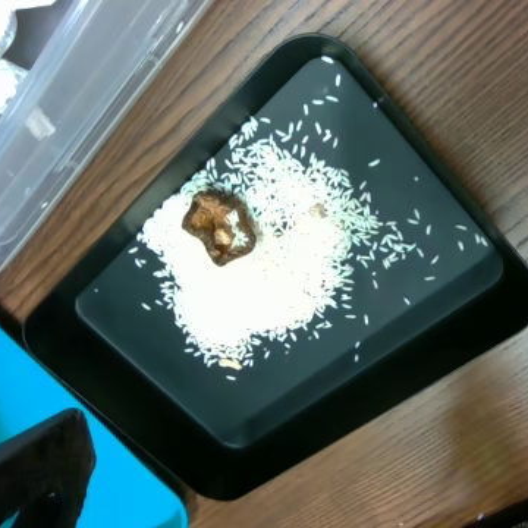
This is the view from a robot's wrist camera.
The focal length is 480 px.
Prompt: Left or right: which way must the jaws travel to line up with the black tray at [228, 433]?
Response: Left

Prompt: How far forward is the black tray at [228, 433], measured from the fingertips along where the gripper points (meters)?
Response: Approx. 0.202 meters

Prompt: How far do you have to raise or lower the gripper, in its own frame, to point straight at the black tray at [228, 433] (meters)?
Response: Down: 0.197 meters

